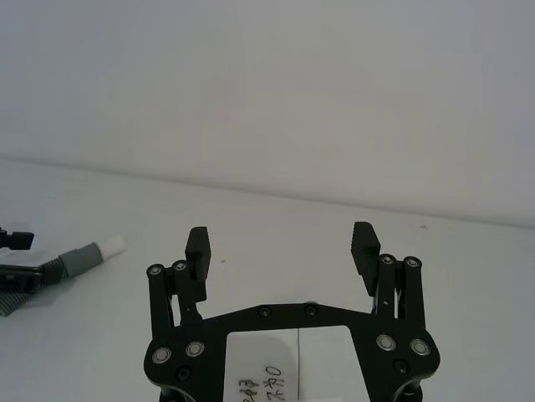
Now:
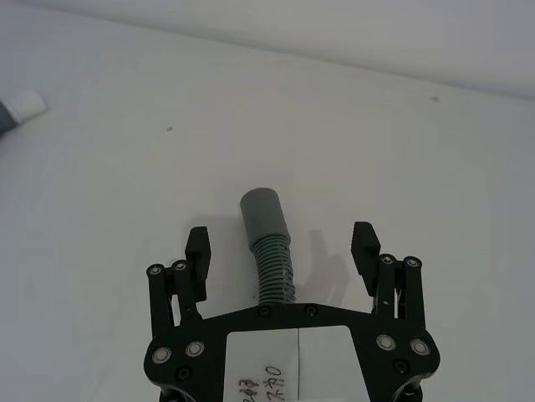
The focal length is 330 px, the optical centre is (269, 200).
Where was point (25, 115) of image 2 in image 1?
[110, 254]
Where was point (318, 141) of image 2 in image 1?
[340, 264]
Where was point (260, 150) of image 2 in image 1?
[296, 274]
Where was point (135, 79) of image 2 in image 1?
[190, 223]
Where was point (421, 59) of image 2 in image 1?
[407, 198]
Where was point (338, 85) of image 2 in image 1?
[348, 220]
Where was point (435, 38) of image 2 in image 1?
[415, 183]
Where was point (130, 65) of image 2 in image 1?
[185, 212]
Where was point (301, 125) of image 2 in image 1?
[325, 252]
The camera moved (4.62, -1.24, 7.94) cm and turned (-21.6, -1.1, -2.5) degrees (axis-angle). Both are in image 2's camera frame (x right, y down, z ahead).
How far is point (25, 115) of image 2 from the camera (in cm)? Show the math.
Same point in image 1: (110, 254)
Lens distortion: small
Without the rotation = (110, 254) rotated by (21.6, 1.1, 2.5) degrees = (116, 121)
Shift in x = 116 - 25 = 91 px
Pixels from centre = 116 - 269 = -153 px
Depth = (focal length × move right - pixels from centre × move ahead) / shift = (330 × 4.62 - (-153) × 7.94) / 91 = (1524.6 - (-1214.82)) / 91 = 2739.42 / 91 = 30.1 cm
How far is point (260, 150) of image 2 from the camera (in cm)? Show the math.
Same point in image 1: (296, 274)
Lens distortion: small
Without the rotation = (296, 274) rotated by (21.6, 1.1, 2.5) degrees = (302, 149)
Shift in x = 302 - 260 = 42 px
Pixels from centre = 302 - 269 = 33 px
Depth = (focal length × move right - pixels from centre × move ahead) / shift = (330 × 4.62 - 33 × 7.94) / 42 = (1524.6 - 262.02) / 42 = 1262.58 / 42 = 30.1 cm
